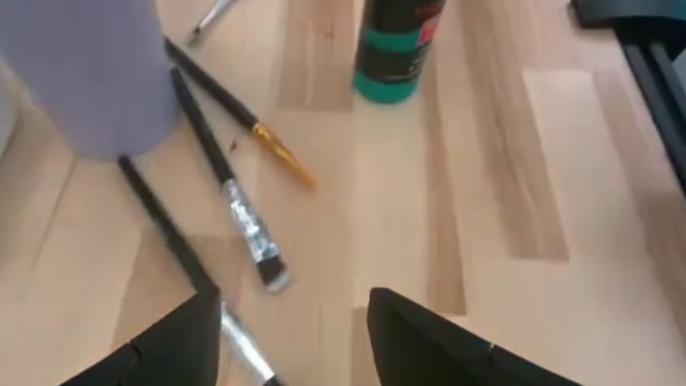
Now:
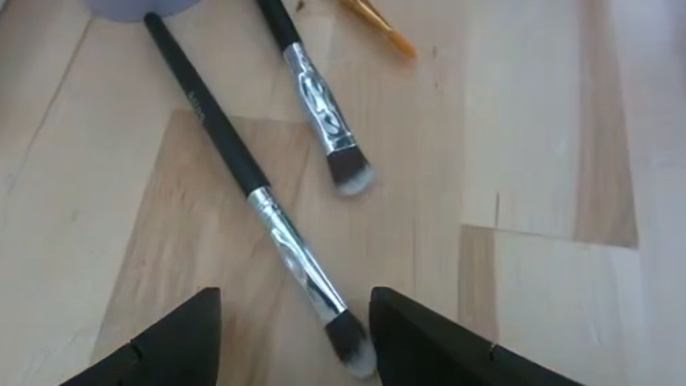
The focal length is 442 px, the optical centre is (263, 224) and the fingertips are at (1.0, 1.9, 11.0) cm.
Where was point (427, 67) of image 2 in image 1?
[325, 192]
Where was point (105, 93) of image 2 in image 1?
[87, 223]
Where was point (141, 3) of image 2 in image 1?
[114, 146]
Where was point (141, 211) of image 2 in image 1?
[120, 313]
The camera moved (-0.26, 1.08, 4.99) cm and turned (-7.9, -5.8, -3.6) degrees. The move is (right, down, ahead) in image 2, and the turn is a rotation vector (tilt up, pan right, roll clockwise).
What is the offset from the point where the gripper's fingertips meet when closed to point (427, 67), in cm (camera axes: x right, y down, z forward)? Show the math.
Same point in image 1: (325, 192)
Lens distortion: small
Without the rotation = (325, 192) rotated by (7.9, 5.8, 3.6) degrees = (377, 134)
Shift in y = 134 - 67 = 67 px
Pixels from centre = 134 - 224 = -90 px
Depth = (focal length * move down - pixels from centre * move ahead) / shift = (442 * 1.08 - (-90) * 4.99) / 67 = (477.36 - (-449.1)) / 67 = 926.46 / 67 = 13.8 cm
Right of the camera = (x - centre x) * depth / focal length = (427 - 263) * 13.8 / 442 = 5.1 cm
Down from the camera = (y - centre y) * depth / focal length = (67 - 224) * 13.8 / 442 = -4.9 cm
Offset = (right, down, depth) - fingertips = (5.1, -4.9, 13.8) - (1.0, 1.9, 11.0) = (4.1, -6.8, 2.8) cm
Between the fingers? no
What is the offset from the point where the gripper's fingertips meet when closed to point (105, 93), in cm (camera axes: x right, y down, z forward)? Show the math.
Same point in image 1: (87, 223)
Lens distortion: small
Without the rotation = (87, 223) rotated by (7.9, 5.8, 3.6) degrees = (138, 153)
Shift in y = 153 - 93 = 60 px
Pixels from centre = 153 - 224 = -71 px
Depth = (focal length * move down - pixels from centre * move ahead) / shift = (442 * 1.08 - (-71) * 4.99) / 60 = (477.36 - (-354.29)) / 60 = 831.65 / 60 = 13.9 cm
Right of the camera = (x - centre x) * depth / focal length = (105 - 263) * 13.9 / 442 = -5.0 cm
Down from the camera = (y - centre y) * depth / focal length = (93 - 224) * 13.9 / 442 = -4.1 cm
Offset = (right, down, depth) - fingertips = (-5.0, -4.1, 13.9) - (1.0, 1.9, 11.0) = (-6.0, -6.0, 2.9) cm
Between the fingers? no
